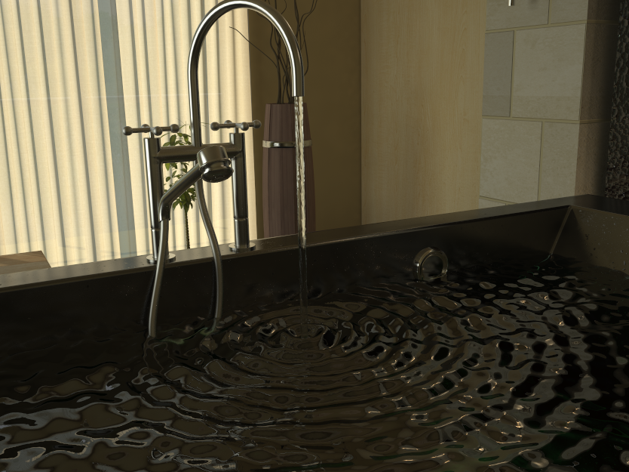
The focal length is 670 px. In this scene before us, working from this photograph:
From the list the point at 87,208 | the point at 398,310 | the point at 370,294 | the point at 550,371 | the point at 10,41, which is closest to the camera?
the point at 550,371

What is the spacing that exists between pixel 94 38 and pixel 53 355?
7.79 feet

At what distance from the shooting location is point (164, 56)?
329 cm

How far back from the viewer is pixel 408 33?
342cm

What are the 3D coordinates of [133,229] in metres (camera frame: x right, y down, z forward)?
(-0.91, -0.03, 3.36)

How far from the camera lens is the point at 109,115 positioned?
3226 mm

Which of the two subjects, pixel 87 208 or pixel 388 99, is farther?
pixel 388 99

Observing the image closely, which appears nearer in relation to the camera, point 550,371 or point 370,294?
point 550,371

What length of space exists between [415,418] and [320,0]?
318 cm

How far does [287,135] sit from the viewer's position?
286cm

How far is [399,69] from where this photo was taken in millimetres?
3529

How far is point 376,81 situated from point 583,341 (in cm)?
281

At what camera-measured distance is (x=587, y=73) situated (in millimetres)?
2131

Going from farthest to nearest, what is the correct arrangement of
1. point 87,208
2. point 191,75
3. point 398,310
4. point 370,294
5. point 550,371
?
point 87,208 > point 370,294 > point 398,310 > point 191,75 > point 550,371

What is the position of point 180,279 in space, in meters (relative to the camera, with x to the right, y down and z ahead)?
(-0.25, 0.08, 1.24)

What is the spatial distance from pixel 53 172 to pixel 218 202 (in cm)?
84

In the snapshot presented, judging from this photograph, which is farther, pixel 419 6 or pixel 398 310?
pixel 419 6

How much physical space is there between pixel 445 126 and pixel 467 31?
455 mm

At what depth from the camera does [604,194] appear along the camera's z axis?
2280mm

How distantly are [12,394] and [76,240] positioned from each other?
2412 millimetres

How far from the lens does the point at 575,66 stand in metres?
2.14

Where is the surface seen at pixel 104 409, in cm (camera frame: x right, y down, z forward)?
(-29, 24, 91)

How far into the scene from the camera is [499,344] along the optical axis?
1.10 m
